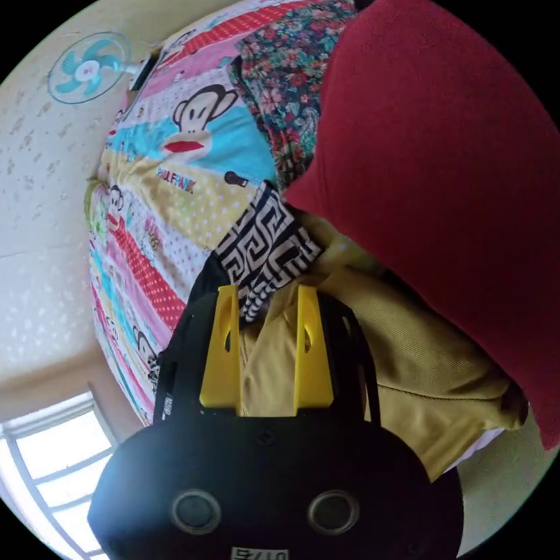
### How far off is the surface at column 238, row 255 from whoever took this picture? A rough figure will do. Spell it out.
Twenty-four centimetres.

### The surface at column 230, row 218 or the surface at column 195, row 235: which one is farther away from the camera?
The surface at column 195, row 235.

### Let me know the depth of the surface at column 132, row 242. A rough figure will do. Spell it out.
Forty-one centimetres.

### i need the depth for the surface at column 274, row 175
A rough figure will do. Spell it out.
Twenty-one centimetres.

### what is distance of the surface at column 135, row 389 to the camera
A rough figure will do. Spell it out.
Sixty-seven centimetres.

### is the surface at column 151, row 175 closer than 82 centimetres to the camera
Yes.

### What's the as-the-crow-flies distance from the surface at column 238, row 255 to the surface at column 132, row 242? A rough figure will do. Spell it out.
Forty centimetres.

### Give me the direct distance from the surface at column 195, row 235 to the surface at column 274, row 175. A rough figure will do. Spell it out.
Sixteen centimetres.

